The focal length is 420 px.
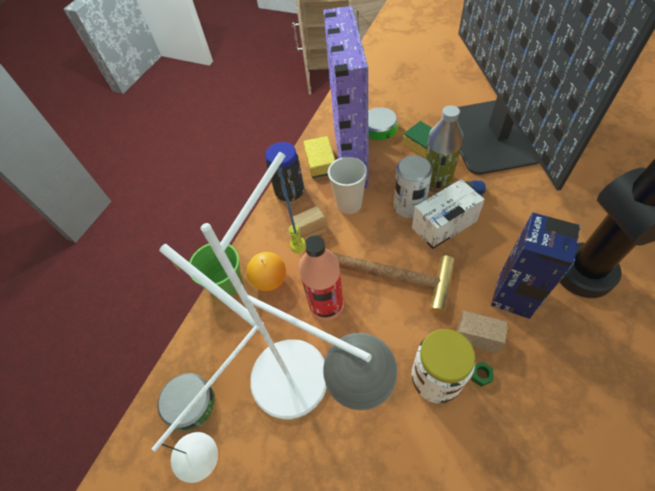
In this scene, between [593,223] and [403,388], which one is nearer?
[403,388]

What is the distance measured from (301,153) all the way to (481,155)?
1.348 feet

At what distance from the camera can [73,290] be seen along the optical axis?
1.928m

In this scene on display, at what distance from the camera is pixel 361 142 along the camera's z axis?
31.95 inches

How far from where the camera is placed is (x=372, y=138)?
0.999 meters

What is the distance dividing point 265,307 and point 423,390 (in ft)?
1.134

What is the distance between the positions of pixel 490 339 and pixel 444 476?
21.5 cm

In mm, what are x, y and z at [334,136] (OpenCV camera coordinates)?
(17, -268, 1025)

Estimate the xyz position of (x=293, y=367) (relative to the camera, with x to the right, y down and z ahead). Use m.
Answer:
(-0.057, 0.206, 0.705)

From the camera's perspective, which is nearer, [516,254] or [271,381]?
[516,254]

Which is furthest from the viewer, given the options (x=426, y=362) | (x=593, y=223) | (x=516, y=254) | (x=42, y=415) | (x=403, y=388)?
(x=42, y=415)

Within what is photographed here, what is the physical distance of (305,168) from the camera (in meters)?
0.974

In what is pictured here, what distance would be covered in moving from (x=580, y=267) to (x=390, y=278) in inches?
12.83

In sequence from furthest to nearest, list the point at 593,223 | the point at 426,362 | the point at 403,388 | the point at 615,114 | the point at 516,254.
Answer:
1. the point at 615,114
2. the point at 593,223
3. the point at 403,388
4. the point at 516,254
5. the point at 426,362

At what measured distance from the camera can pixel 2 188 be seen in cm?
233.7

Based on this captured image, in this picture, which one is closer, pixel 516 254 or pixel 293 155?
pixel 516 254

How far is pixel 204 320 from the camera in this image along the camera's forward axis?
782 mm

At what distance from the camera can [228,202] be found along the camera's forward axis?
2.144 meters

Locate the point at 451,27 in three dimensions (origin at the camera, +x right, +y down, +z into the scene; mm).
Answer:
(367, -645, 1238)

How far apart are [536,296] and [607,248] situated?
0.130 metres

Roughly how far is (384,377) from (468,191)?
0.553m

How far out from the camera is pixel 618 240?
63.4cm

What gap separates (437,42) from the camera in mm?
1204
